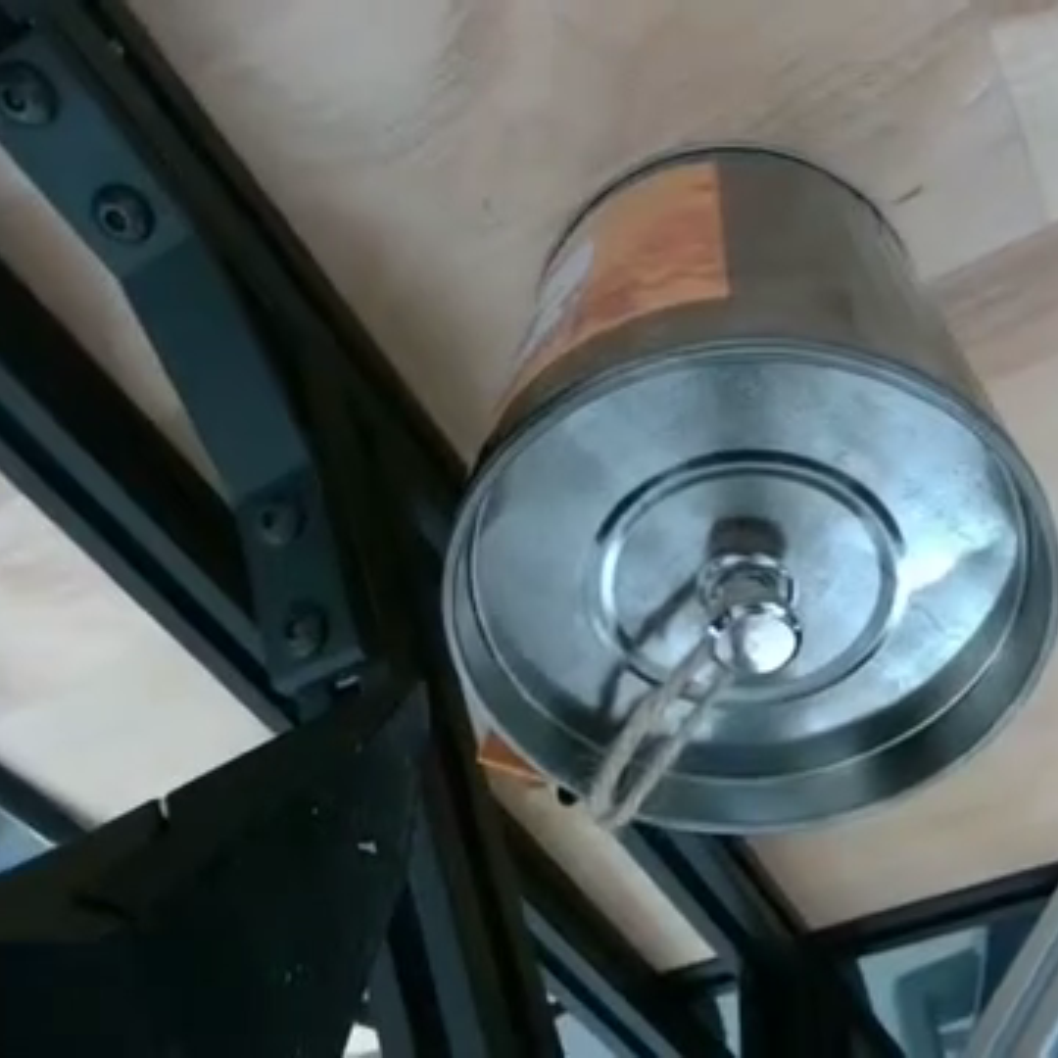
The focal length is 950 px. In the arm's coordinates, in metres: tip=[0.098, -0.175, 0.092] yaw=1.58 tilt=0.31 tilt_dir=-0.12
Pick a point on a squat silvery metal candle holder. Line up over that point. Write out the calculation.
Squat silvery metal candle holder: pixel (736, 601)
Where the gripper would land: (755, 606)
Offset right in the image ≈ -0.002 m
Offset up in the image ≈ 0.000 m
Image right, in the arm's axes = (cos(yaw), sin(yaw)) = (cos(1.58), sin(1.58)) = (-0.009, 1.000)
Image up, in the arm's axes = (-sin(yaw), cos(yaw)) = (-1.000, -0.009)
Move = offset right × image right + offset up × image up = -0.002 × (-0.009, 1.000) + 0.000 × (-1.000, -0.009) = (0.000, -0.002) m
New position = tip + move = (0.098, -0.175) + (0.000, -0.002) = (0.098, -0.177) m
Distance to move = √(0.000² + (-0.002)²) = 0.002 m
Already lined up (within 0.02 m)? 0.002 < 0.02, so yes
